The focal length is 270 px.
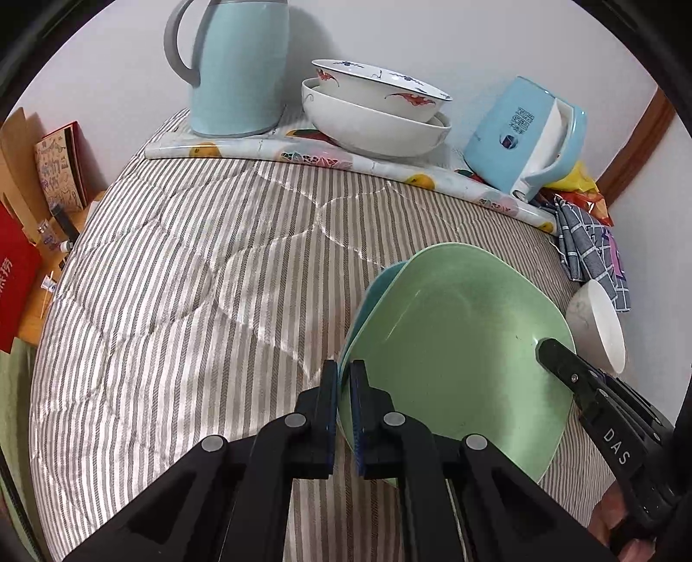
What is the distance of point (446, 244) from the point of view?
148 mm

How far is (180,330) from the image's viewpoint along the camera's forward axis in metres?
0.16

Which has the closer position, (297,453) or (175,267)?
(297,453)

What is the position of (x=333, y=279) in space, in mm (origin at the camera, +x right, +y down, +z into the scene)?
(-7, -17, 204)

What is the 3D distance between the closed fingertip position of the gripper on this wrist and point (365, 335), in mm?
21

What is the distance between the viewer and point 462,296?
161 mm

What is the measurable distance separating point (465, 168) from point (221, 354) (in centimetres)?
42.4

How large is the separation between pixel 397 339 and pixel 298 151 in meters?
0.22

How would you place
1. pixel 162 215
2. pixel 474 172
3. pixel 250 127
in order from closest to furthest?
pixel 162 215, pixel 250 127, pixel 474 172

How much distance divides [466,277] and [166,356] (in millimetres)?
204

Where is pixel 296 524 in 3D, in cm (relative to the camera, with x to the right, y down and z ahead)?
(-2.8, 13.4, 11.5)

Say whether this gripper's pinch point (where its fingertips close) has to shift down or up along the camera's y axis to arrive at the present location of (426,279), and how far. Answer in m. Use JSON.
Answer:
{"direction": "up", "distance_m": 0.048}

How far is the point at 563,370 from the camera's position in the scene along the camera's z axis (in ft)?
0.38

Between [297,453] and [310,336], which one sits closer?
[297,453]

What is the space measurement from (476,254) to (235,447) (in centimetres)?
16.1

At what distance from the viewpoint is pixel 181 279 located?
17.4 cm

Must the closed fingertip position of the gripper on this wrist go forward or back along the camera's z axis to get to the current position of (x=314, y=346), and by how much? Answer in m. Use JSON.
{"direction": "forward", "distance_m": 0.045}

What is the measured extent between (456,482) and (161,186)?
1.042 ft

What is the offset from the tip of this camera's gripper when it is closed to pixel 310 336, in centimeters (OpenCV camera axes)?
(-2.1, -1.1, 4.8)

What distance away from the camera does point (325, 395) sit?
0.09 metres

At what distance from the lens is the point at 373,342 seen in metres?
0.14

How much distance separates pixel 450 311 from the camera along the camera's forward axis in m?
0.16

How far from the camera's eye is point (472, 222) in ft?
0.94

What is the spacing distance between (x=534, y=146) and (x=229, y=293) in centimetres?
42.1

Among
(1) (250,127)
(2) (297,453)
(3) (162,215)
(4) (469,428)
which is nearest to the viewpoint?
(2) (297,453)

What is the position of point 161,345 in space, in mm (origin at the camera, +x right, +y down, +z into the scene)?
(-122, 31, 149)

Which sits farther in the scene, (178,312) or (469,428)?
(178,312)
